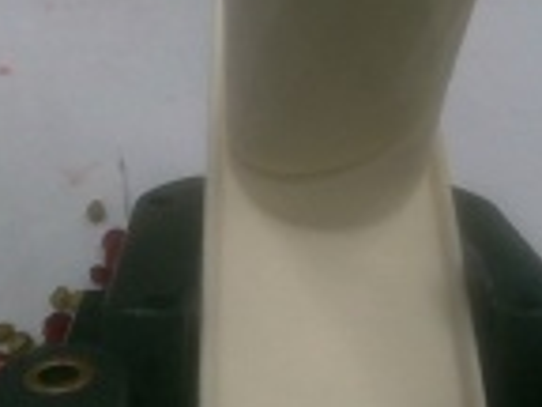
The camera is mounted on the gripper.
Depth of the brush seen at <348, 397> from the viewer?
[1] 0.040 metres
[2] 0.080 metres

2

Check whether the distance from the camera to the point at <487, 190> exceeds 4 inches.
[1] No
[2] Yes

2

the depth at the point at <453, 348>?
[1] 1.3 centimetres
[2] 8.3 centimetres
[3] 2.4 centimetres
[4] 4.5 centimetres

2

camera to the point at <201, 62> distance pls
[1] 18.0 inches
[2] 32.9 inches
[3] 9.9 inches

3

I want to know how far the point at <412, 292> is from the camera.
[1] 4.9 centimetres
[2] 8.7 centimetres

2

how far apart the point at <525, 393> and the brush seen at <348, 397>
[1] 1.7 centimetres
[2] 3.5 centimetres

1

